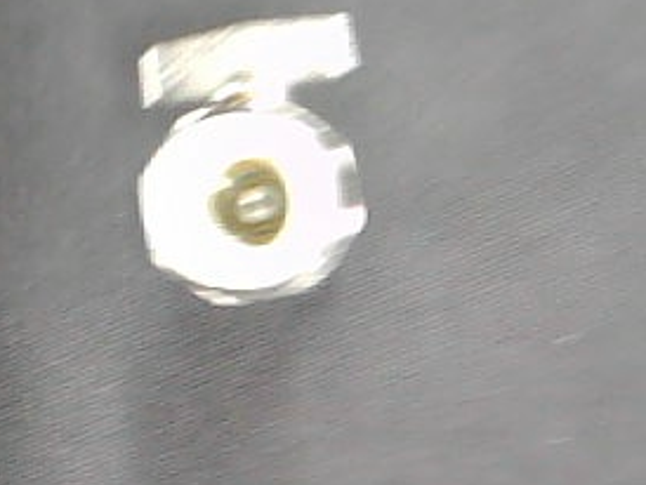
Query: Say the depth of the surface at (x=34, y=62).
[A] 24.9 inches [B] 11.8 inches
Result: [B]
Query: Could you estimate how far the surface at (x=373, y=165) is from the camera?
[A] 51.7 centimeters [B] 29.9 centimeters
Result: [B]
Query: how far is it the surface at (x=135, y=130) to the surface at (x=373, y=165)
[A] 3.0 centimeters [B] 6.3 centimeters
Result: [B]
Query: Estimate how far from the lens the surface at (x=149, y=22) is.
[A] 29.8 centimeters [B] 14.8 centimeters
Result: [A]
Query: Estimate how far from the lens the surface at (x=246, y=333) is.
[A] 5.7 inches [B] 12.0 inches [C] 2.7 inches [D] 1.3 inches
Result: [B]
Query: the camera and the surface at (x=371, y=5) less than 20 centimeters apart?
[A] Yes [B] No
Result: [B]
